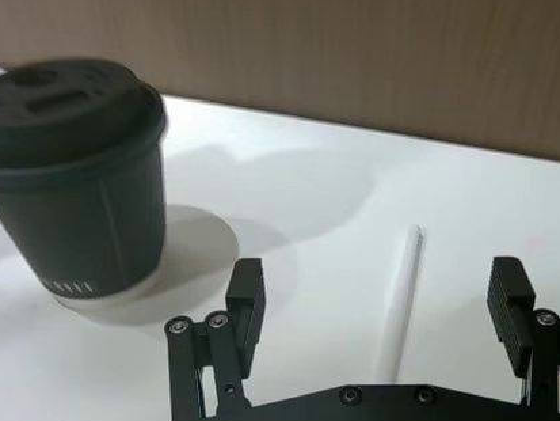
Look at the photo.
closest to lens, point 25,357 or point 341,91	point 25,357
closest to lens, point 507,55 or point 106,408	point 106,408
closest to lens, point 511,55 or point 130,173	point 130,173
point 495,135 z-depth (m)	0.373
direct distance point 106,408–point 511,55 (m)	0.310
estimated 3D distance, point 507,55 to point 25,357 (m)	0.328
